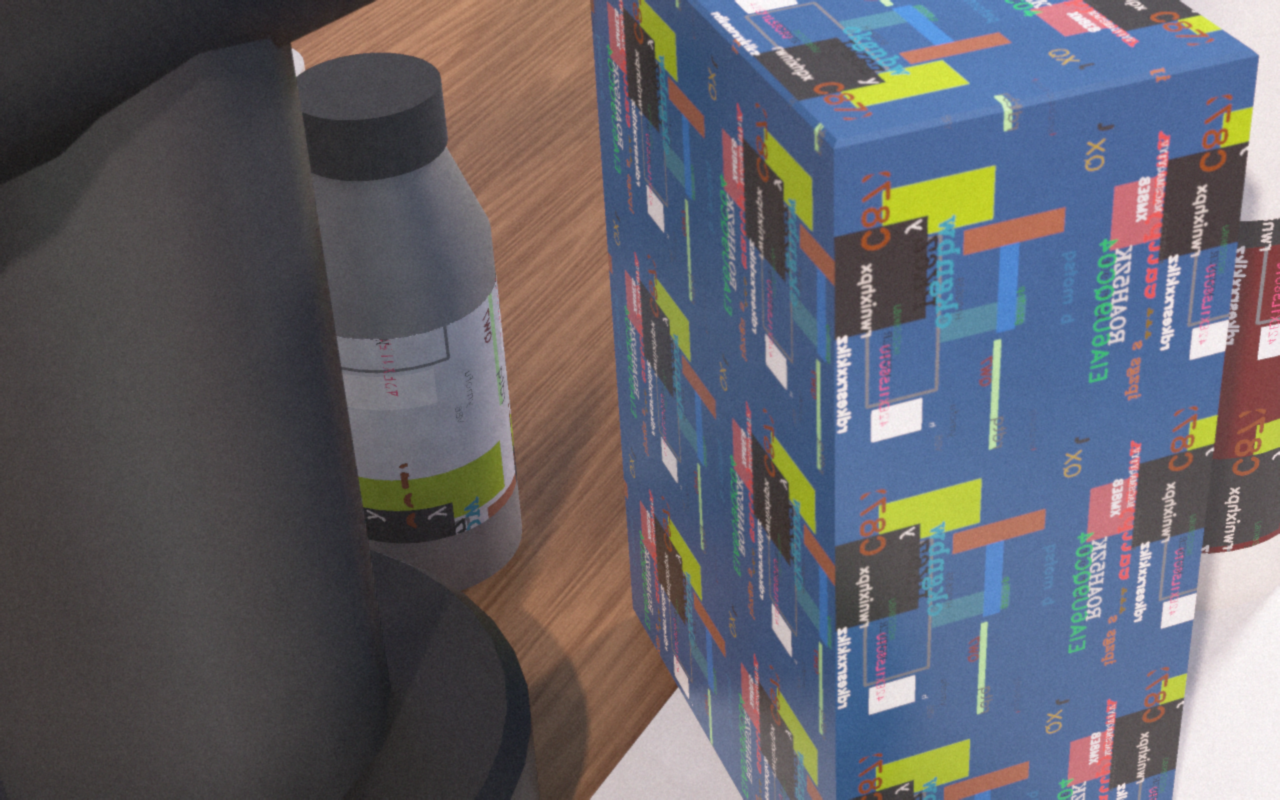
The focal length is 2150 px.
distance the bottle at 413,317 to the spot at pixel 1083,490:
14.8 cm
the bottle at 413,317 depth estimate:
42.3 cm
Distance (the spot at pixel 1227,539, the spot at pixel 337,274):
18.6 cm
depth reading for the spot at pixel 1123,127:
29.9 cm
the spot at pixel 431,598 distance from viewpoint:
40.5 cm
